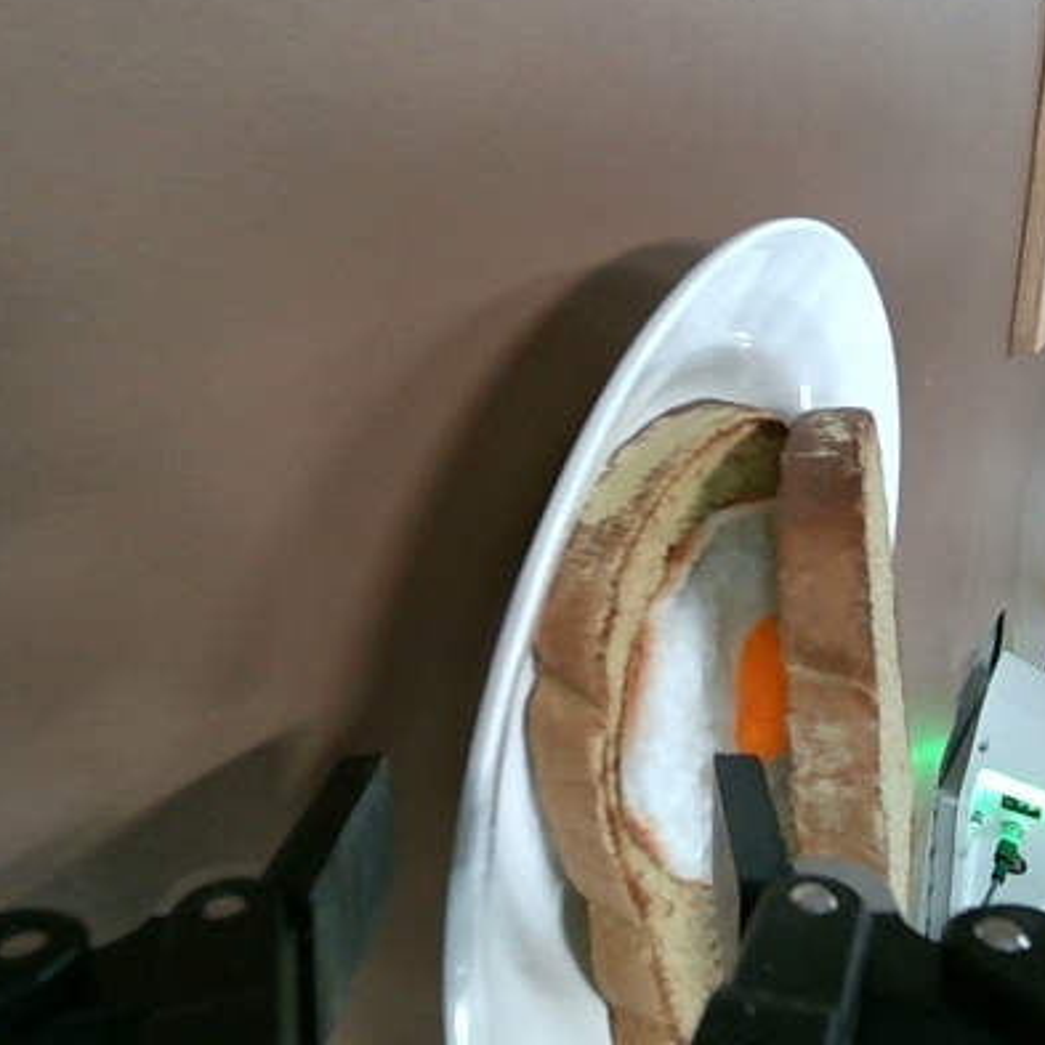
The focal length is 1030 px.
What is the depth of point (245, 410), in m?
0.146
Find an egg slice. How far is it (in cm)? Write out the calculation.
Pixel: (708, 692)
Edge pixels: (704, 525), (704, 881)
Apparent size = 881 - 525 = 356 px
Physical size ≈ 8.3 cm
Distance = focal length * physical size / apparent size = 1030 * 8.3 / 356 = 24.0 cm
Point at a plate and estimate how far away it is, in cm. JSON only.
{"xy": [775, 325], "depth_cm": 25.2}
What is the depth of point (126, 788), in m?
0.138
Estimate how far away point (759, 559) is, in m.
0.240
